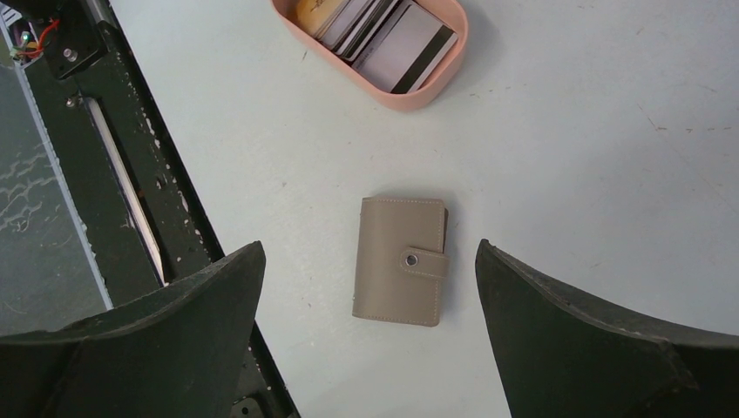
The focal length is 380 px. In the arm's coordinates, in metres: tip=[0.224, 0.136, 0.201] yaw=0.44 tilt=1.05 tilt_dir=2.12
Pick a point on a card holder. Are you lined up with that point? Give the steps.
Card holder: at (401, 261)
Going straight down, the gripper lands at: (407, 257)
Error right in the picture ≈ -0.005 m
Error up in the picture ≈ -0.003 m
Picture right, in the arm's axes = (cos(yaw), sin(yaw)) = (cos(0.44), sin(0.44)) = (0.905, 0.426)
Picture up, in the arm's axes = (-sin(yaw), cos(yaw)) = (-0.426, 0.905)
Move = error right * picture right + error up * picture up = -0.005 * (0.905, 0.426) + (-0.003) * (-0.426, 0.905) = (-0.003, -0.005) m
New position = tip + move = (0.224, 0.136) + (-0.003, -0.005) = (0.221, 0.131) m
Length of the move = sqrt((-0.003)^2 + (-0.005)^2) = 0.006 m
Lined up (within 0.02 m)? 0.006 < 0.02, so yes
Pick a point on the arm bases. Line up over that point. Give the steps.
Arm bases: at (113, 174)
Going straight down, the gripper lands at: (407, 257)
Error right in the picture ≈ -0.320 m
Error up in the picture ≈ 0.091 m
Picture right, in the arm's axes = (cos(yaw), sin(yaw)) = (cos(0.44), sin(0.44)) = (0.905, 0.426)
Picture up, in the arm's axes = (-sin(yaw), cos(yaw)) = (-0.426, 0.905)
Move = error right * picture right + error up * picture up = -0.320 * (0.905, 0.426) + 0.091 * (-0.426, 0.905) = (-0.328, -0.054) m
New position = tip + move = (0.224, 0.136) + (-0.328, -0.054) = (-0.104, 0.082) m
Length of the move = sqrt((-0.328)^2 + (-0.054)^2) = 0.332 m
Already lined up (within 0.02 m)? 0.332 >= 0.02, so no
